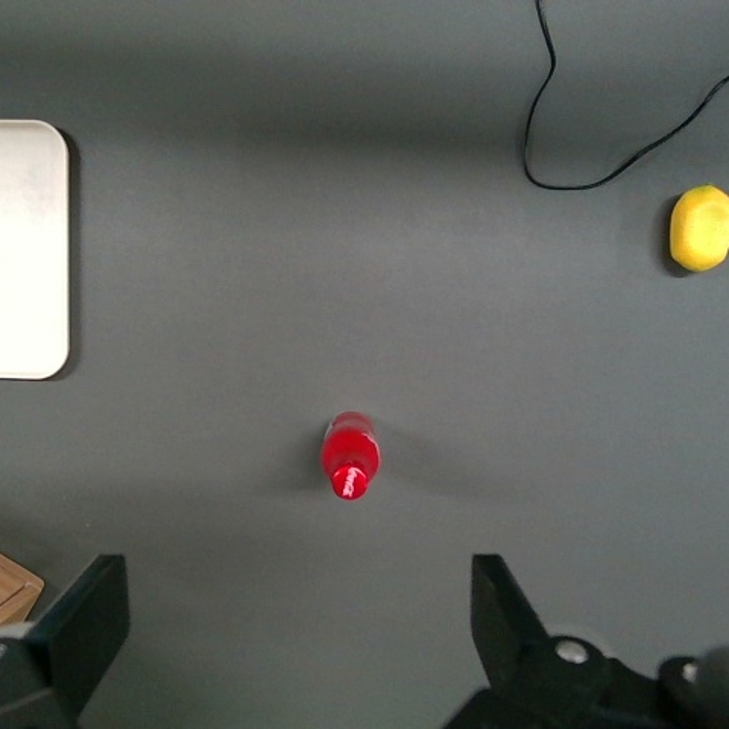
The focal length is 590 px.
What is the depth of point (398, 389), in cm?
62.0
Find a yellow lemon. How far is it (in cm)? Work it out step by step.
Pixel: (705, 213)
Endpoints: (703, 186), (703, 271)
Apparent size = 271 - 186 = 85 px
Real size ≈ 8.3 cm
Depth = focal length × real size / apparent size = 590 × 8.3 / 85 = 57.6 cm
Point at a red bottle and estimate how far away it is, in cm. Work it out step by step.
Pixel: (350, 451)
Endpoints: (322, 455), (378, 455)
Apparent size = 378 - 322 = 56 px
Real size ≈ 4.8 cm
Depth = focal length × real size / apparent size = 590 × 4.8 / 56 = 50.6 cm
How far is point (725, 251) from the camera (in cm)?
56.5
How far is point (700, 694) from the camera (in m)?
0.087
